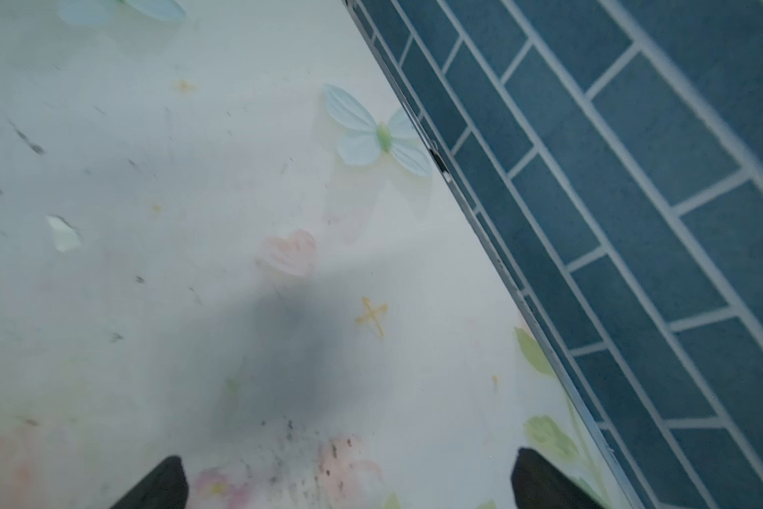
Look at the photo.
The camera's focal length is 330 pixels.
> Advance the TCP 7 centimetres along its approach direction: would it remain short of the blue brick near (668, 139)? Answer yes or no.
Yes
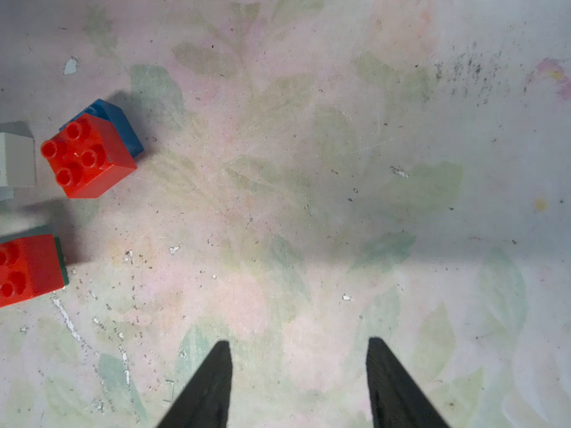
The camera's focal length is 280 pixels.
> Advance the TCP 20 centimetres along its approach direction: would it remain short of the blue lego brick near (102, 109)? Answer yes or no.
No
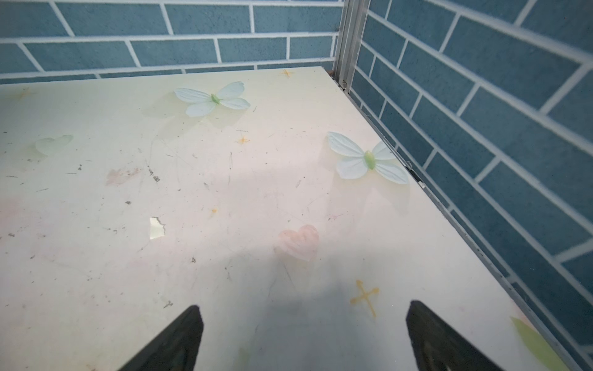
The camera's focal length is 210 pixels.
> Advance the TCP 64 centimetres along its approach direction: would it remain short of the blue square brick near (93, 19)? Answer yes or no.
No
